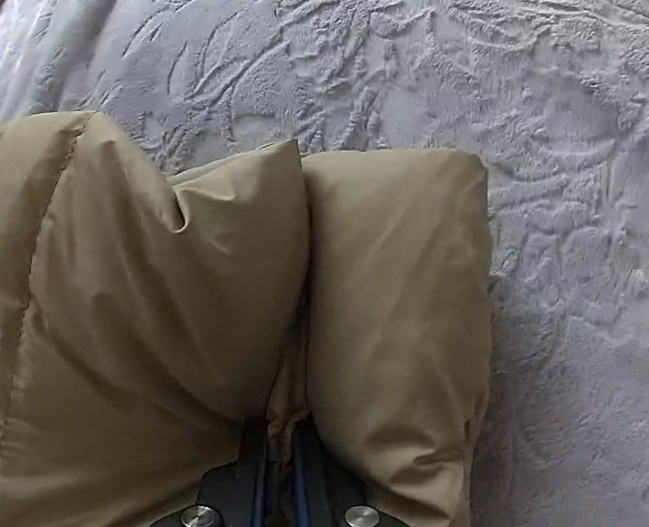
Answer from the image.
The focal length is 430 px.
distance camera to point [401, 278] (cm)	9.5
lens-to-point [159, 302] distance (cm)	10.3
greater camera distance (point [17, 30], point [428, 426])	point [17, 30]
